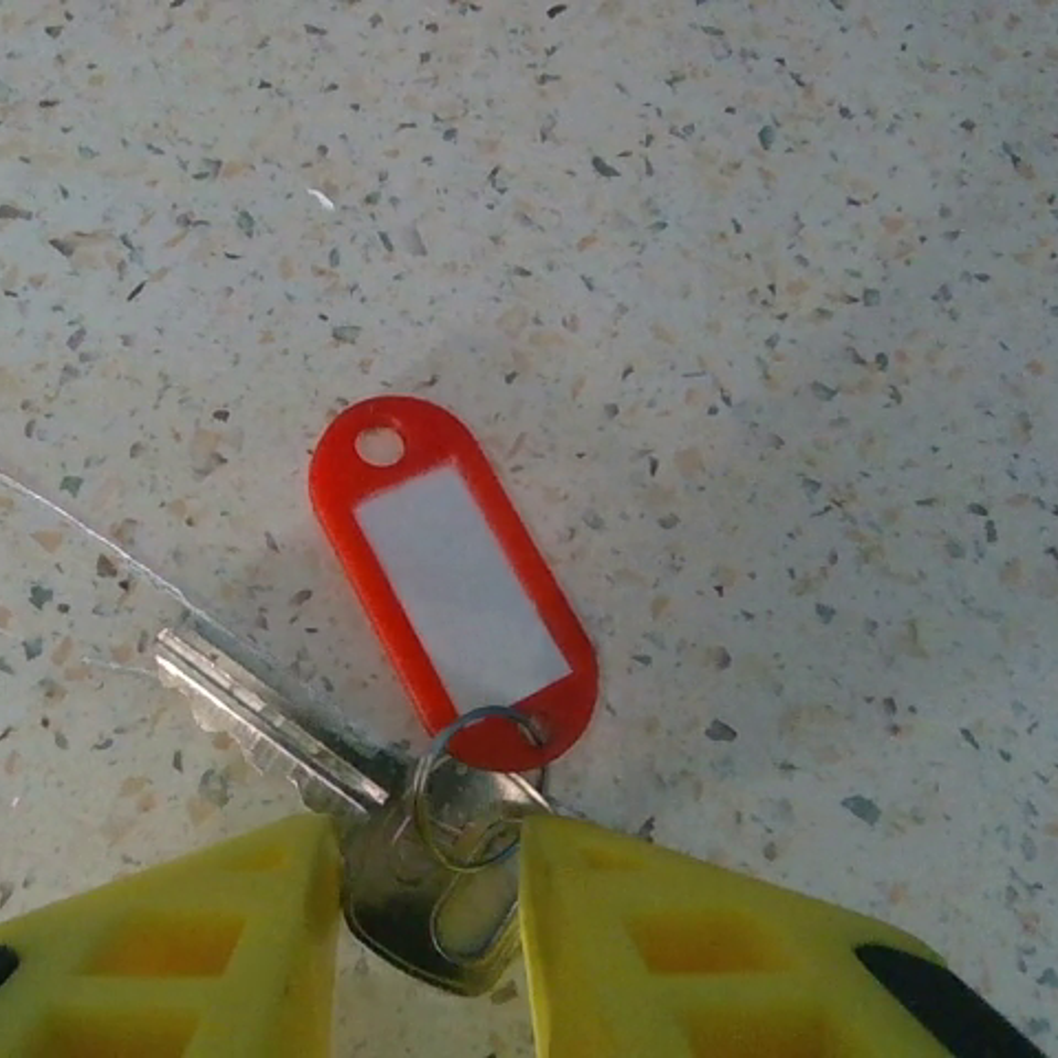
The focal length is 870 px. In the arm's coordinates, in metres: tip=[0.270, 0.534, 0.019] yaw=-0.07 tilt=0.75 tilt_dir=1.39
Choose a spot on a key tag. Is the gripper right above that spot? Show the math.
Key tag: at (470, 616)
Spot straight below the gripper: (426, 855)
Offset right in the image ≈ 0.006 m
Offset up in the image ≈ 0.027 m
Image right, in the arm's axes = (cos(yaw), sin(yaw)) = (cos(-0.07), sin(-0.07)) = (0.998, -0.070)
Image up, in the arm's axes = (-sin(yaw), cos(yaw)) = (0.070, 0.998)
Move = offset right * image right + offset up * image up = 0.006 * (0.998, -0.070) + 0.027 * (0.070, 0.998) = (0.008, 0.027) m
Goal = tip + move = (0.270, 0.534) + (0.008, 0.027) = (0.278, 0.561) m
Length of the move = sqrt(0.008^2 + 0.027^2) = 0.028 m
Lined up (within 0.02 m)? 0.028 >= 0.02, so no
